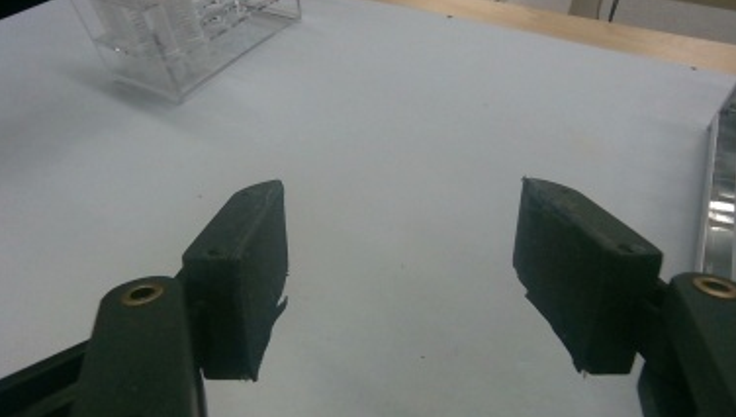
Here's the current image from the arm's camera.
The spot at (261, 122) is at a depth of 29.7 cm.
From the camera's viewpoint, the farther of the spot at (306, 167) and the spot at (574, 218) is the spot at (306, 167).
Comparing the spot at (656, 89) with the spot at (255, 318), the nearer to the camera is the spot at (255, 318).
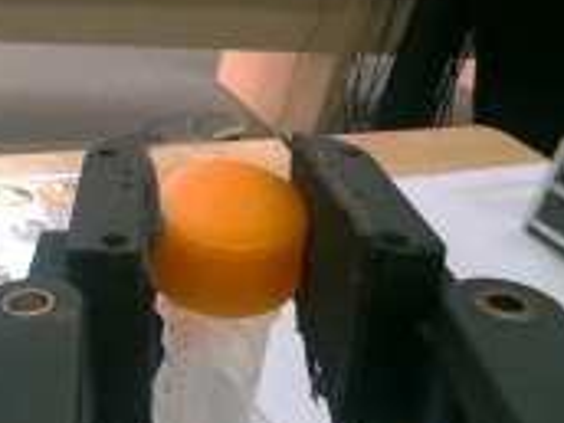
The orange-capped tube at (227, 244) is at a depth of 9.7 cm.
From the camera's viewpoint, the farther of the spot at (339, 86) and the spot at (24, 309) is the spot at (339, 86).
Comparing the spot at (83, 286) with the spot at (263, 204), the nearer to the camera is the spot at (83, 286).
